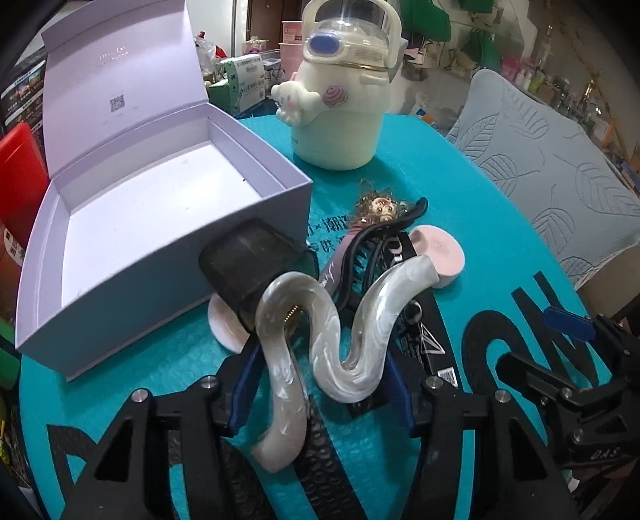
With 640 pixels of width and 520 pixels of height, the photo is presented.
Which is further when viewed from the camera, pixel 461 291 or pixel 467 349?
pixel 461 291

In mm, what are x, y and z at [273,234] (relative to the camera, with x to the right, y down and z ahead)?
(-24, -19, 125)

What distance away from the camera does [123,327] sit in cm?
10.9

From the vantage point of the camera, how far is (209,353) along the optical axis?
0.420 feet

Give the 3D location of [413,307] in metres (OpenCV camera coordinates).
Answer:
(0.054, 0.021, 0.131)

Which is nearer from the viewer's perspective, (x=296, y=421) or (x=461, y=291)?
(x=296, y=421)

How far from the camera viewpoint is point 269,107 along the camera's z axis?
14.98 inches

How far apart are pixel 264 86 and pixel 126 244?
1.239ft

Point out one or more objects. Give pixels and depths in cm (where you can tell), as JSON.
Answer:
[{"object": "long black box", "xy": [424, 340], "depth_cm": 12.0}, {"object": "open lavender box", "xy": [160, 288], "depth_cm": 11.3}, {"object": "red canister", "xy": [20, 172]}, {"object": "pink round case", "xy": [440, 256], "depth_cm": 16.3}, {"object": "gold ornament", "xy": [376, 206], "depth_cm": 16.1}, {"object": "cream cartoon bottle", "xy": [340, 108], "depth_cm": 17.4}]

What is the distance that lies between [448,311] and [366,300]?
0.094m

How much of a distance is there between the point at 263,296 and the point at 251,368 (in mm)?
29

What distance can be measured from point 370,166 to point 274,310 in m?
0.228

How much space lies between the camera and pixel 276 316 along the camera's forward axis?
0.095m

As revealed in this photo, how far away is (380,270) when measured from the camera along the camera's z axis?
5.80 inches

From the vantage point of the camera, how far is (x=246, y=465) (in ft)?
0.308

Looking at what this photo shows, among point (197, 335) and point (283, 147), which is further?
point (283, 147)

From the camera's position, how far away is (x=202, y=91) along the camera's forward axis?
21.2 cm

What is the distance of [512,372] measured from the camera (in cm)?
9.3
